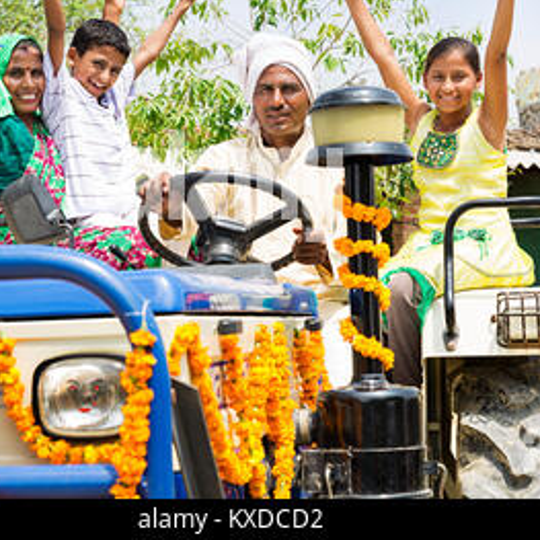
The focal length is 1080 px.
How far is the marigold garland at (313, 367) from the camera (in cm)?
292.4
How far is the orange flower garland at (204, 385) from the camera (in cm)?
219.5
